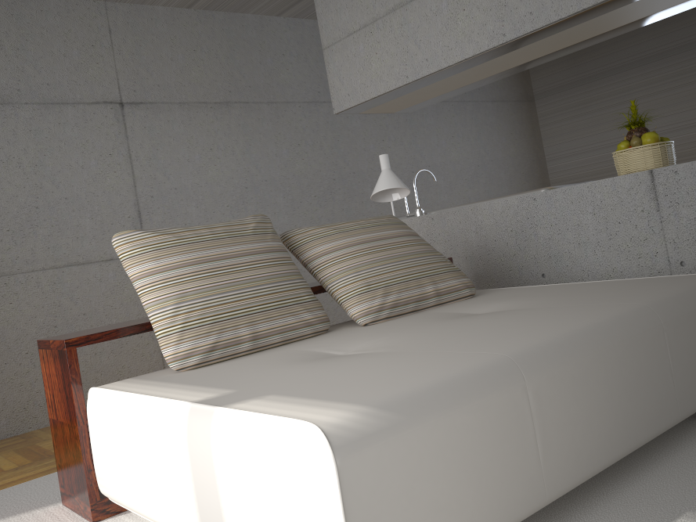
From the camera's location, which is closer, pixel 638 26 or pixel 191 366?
pixel 191 366

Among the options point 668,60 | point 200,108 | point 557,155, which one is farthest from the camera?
point 557,155

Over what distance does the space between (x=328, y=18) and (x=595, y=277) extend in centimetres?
297

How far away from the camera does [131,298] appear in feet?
17.5

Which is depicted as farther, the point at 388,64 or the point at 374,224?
the point at 388,64

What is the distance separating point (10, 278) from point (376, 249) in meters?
2.87

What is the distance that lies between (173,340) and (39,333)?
2.68m

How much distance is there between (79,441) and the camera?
2722mm

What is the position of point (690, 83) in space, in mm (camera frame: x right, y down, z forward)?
(3664, -1900, 7350)

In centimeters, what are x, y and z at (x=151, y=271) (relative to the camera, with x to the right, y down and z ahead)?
(-81, 4, 284)

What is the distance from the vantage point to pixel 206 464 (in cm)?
193

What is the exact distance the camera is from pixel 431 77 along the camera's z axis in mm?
4824

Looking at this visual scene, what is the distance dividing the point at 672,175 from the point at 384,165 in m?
1.60

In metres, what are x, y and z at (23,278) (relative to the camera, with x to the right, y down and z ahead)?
(-2.29, 0.12, 4.86)

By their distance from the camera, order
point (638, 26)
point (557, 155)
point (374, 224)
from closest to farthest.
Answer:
point (374, 224) < point (638, 26) < point (557, 155)

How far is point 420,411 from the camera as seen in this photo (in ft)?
5.52

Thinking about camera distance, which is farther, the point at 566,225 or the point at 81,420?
the point at 566,225

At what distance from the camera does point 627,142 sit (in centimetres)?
405

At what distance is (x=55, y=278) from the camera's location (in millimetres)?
4999

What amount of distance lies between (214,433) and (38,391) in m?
3.53

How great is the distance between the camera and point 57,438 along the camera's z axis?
2.96 m

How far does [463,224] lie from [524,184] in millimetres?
4127

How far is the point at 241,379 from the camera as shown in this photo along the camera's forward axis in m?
2.29
